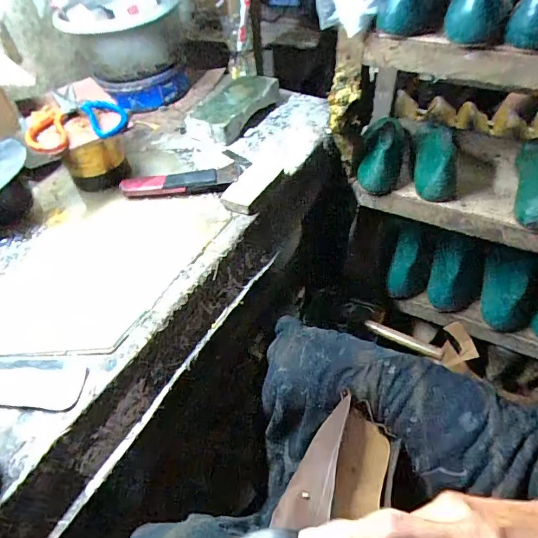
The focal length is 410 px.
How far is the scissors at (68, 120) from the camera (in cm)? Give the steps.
Edge pixels: (24, 141), (125, 109)
Real size parallel to the image plane ≈ 15.2 cm
Size in pixels = √((125 − 24)² + (141 − 109)²) = 106 px
Distance = focal length × real size ÷ size in pixels = 410 × 15.2 ÷ 106 = 58.8 cm
